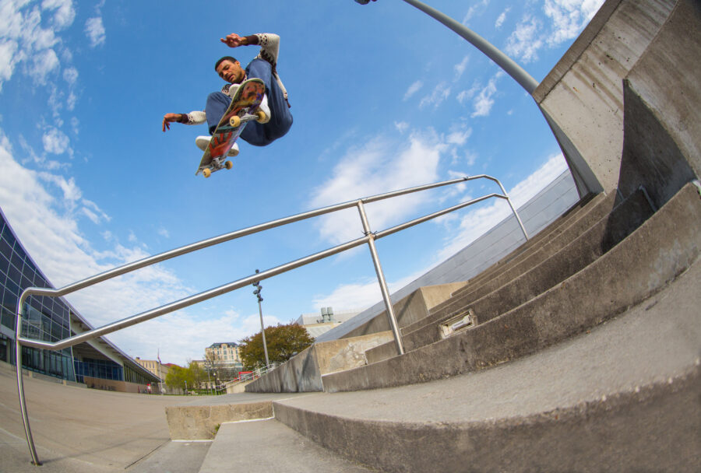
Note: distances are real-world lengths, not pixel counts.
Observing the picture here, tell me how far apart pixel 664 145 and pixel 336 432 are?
65.8 inches

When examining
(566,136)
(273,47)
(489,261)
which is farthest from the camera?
(489,261)

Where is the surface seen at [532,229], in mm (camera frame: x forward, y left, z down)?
(15578, -8888, -362)

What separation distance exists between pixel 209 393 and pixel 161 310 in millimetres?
49100

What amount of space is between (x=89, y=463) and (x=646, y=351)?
9.46ft

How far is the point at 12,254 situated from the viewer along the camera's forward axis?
2508 centimetres

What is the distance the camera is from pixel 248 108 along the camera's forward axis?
4.10m

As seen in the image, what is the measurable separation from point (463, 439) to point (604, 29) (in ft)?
8.72

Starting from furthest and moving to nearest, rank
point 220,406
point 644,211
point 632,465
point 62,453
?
point 220,406 > point 62,453 > point 644,211 > point 632,465

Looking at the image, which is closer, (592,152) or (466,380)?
(466,380)

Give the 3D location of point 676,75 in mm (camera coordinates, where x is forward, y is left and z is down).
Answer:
(1029, -1053, -522)

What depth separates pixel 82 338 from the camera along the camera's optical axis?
75.5 inches

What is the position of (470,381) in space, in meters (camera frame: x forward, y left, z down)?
(1.24, -0.47, 0.57)

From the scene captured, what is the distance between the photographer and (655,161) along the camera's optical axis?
1.36 meters

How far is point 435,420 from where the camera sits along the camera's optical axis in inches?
30.1

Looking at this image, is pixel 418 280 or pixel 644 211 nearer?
pixel 644 211

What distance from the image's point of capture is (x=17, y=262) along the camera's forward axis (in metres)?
25.8

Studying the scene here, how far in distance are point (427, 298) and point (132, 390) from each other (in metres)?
52.9

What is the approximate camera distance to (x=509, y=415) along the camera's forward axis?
0.61 metres

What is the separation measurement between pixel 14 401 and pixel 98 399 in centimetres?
410

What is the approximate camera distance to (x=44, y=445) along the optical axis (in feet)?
7.21

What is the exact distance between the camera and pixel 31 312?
2328cm

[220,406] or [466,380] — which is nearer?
[466,380]
